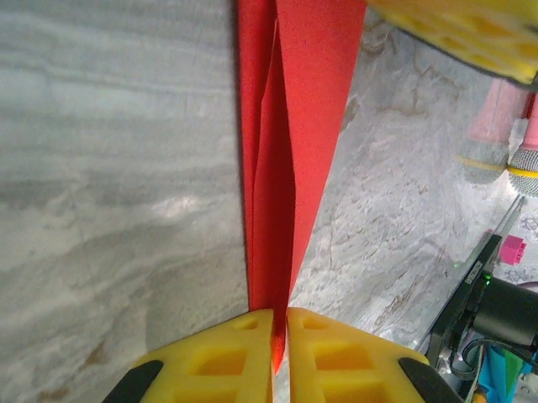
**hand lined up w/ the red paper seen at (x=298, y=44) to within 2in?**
no

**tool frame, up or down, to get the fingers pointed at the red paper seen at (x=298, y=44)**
Up.

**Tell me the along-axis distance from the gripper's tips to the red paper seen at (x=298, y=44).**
Approximately 0.8cm.

